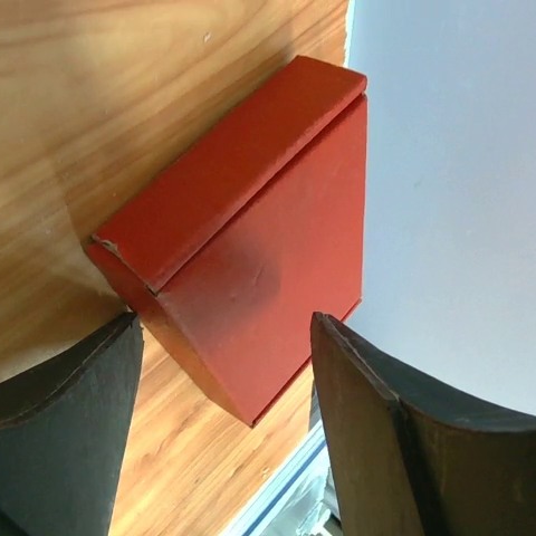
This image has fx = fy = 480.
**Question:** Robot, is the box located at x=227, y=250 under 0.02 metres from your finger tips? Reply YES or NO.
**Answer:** NO

